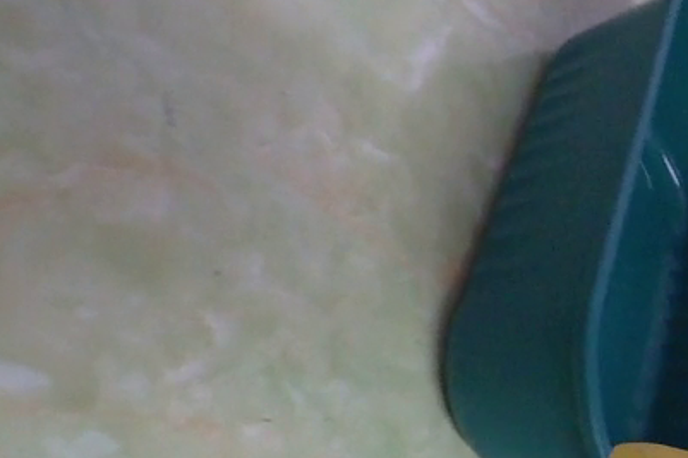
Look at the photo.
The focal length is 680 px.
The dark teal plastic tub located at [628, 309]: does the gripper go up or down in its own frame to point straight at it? Down.
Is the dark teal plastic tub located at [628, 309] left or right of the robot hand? Right.
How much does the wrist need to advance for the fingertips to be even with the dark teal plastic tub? Approx. 20.5 centimetres.
